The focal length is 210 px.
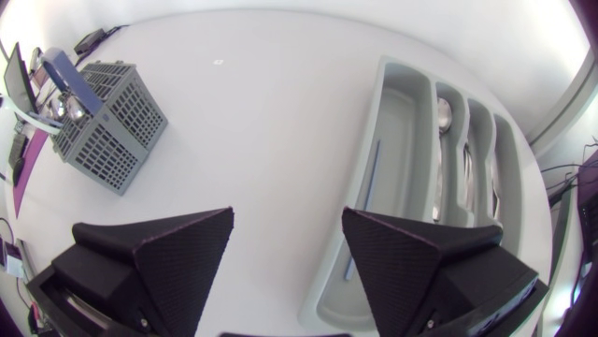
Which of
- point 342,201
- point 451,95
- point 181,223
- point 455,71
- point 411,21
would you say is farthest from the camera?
point 411,21

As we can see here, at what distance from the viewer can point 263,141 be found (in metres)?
0.271

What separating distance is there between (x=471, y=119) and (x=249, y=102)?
0.370 metres

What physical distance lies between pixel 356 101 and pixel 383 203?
15.7 cm

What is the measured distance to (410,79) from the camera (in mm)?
272

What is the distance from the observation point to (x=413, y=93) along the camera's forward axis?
0.932ft

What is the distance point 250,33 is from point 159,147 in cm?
31.9

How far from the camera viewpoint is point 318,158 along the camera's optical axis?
257 millimetres

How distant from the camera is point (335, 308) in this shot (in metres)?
0.173

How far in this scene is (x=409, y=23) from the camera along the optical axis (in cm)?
40.4

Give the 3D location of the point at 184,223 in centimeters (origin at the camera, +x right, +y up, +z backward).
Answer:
(-3.6, -2.2, -6.3)

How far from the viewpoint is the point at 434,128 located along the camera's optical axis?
0.697 feet

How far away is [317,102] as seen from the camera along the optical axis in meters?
0.302

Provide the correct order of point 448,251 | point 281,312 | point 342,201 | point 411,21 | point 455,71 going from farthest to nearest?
1. point 411,21
2. point 455,71
3. point 342,201
4. point 281,312
5. point 448,251

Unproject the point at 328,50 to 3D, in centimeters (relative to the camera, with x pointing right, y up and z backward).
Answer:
(7.4, 20.9, -37.2)

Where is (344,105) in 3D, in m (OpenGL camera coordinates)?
(0.079, 0.077, -0.299)

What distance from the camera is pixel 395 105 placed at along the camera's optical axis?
0.971 feet

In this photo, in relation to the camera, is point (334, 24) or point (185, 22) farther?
point (185, 22)

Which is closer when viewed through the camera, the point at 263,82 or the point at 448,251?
the point at 448,251

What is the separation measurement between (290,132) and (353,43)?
26.9 cm

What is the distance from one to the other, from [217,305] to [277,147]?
0.202 metres

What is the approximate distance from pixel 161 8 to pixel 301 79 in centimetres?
68.5
